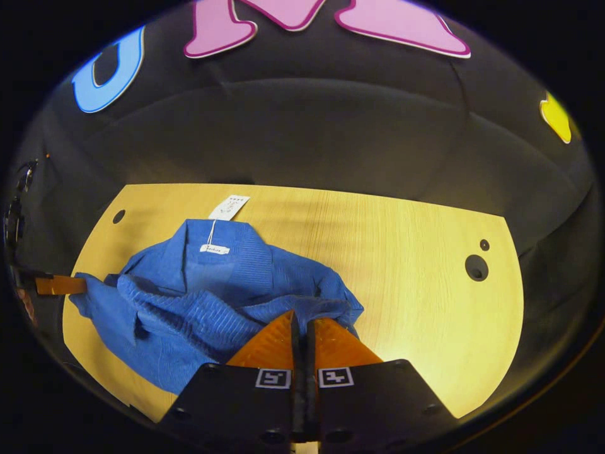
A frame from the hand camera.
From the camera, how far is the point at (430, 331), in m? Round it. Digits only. 0.21
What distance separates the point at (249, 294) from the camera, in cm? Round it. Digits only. 26
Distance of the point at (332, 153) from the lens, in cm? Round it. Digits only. 31
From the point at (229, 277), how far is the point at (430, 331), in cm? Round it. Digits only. 31
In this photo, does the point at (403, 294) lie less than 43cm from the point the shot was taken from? yes
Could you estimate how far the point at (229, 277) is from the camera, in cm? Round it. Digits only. 28
